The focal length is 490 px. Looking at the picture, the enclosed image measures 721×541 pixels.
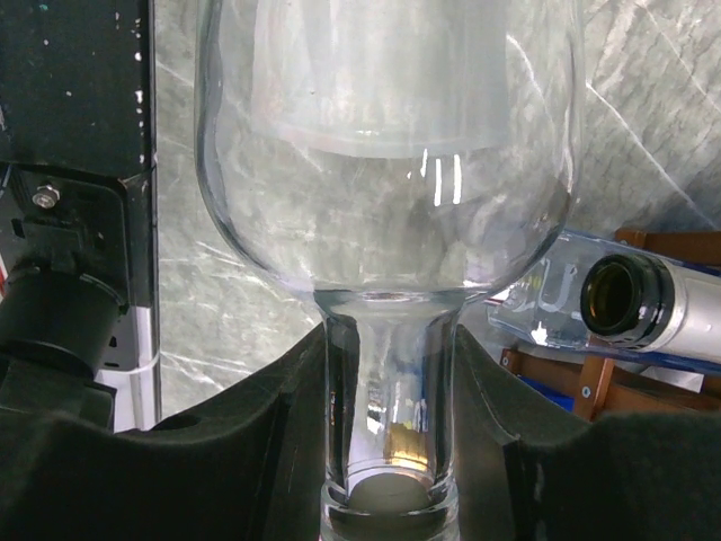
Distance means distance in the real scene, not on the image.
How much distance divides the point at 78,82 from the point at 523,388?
0.251m

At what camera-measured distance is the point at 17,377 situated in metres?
0.254

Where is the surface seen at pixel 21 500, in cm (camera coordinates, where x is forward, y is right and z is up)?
(3.5, -2.2, -1.5)

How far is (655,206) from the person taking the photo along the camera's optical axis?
0.308 meters

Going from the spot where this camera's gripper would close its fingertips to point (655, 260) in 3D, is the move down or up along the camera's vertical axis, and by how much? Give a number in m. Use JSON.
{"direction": "up", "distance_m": 0.021}

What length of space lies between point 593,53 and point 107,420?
318 mm

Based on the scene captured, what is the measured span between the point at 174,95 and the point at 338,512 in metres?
0.213

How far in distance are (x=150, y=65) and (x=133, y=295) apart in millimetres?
175

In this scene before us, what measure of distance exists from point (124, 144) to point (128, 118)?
0.017m

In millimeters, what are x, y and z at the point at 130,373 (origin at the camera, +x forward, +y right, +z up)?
(444, -197, -89)

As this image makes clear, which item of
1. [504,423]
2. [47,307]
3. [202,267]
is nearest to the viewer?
[504,423]

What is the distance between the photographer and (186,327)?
39.6 centimetres

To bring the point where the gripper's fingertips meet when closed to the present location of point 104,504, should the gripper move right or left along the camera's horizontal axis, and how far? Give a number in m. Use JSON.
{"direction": "left", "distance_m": 0.031}

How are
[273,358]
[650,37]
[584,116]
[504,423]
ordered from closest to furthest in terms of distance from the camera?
[504,423] < [650,37] < [584,116] < [273,358]

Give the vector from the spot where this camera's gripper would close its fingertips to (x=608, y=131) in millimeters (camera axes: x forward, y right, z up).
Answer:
(116, 132, 98)

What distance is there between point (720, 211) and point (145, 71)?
36.1 cm

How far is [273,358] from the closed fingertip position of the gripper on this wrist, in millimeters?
303

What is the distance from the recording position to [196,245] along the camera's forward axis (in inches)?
12.92

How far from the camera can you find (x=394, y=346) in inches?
4.64

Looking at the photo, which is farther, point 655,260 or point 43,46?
point 43,46

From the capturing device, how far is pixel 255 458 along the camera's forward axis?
0.225 ft

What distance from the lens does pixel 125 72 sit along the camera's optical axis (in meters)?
0.241

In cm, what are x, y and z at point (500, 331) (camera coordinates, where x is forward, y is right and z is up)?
(41.6, 12.3, -5.4)

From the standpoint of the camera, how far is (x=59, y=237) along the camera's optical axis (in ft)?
1.024

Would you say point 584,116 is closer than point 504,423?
No

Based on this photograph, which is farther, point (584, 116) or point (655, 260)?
point (584, 116)

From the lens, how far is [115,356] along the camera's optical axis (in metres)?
0.409
